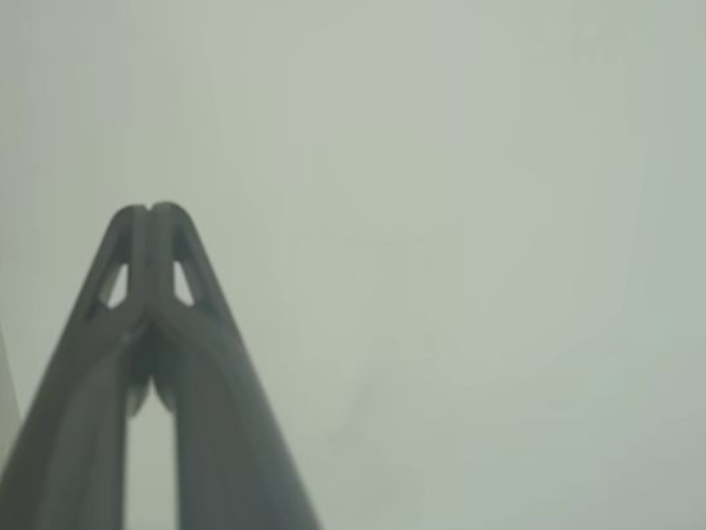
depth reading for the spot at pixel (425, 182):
710 mm.
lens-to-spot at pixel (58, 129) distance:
614 mm.
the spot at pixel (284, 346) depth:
813 mm.
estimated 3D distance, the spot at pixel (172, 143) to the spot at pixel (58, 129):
125 mm.
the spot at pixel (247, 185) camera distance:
682 mm.
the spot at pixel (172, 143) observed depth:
654 mm.
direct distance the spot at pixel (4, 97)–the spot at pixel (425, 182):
454 mm.
